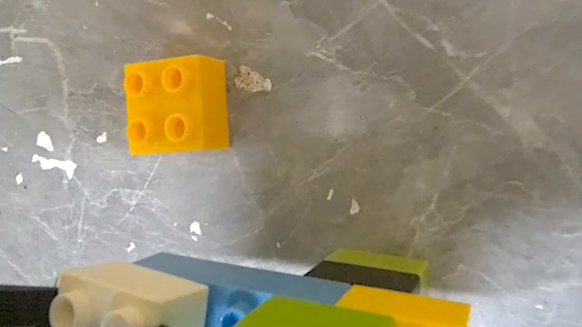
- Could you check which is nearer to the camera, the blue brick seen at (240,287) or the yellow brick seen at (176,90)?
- the blue brick
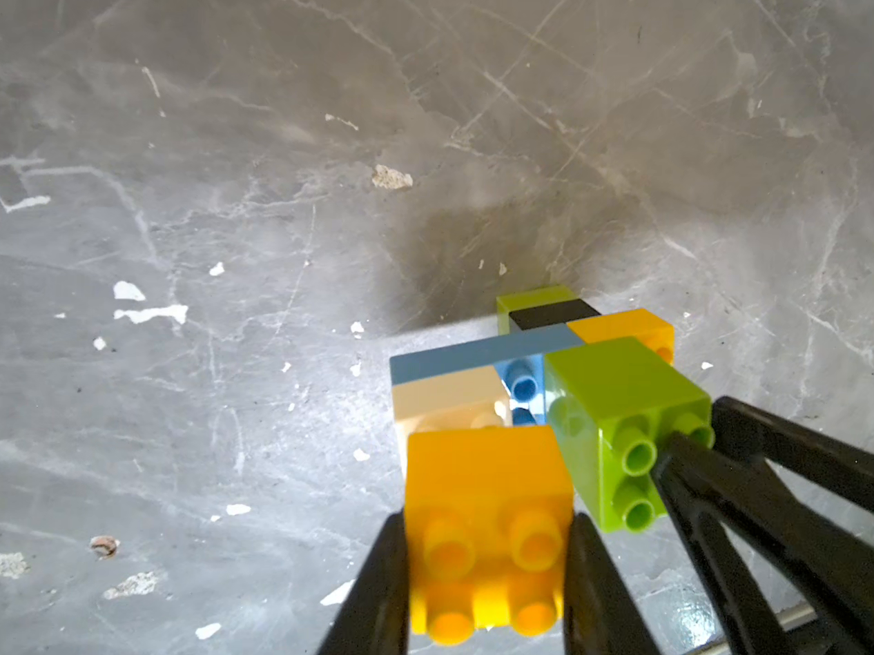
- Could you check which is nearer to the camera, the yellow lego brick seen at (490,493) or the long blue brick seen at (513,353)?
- the yellow lego brick
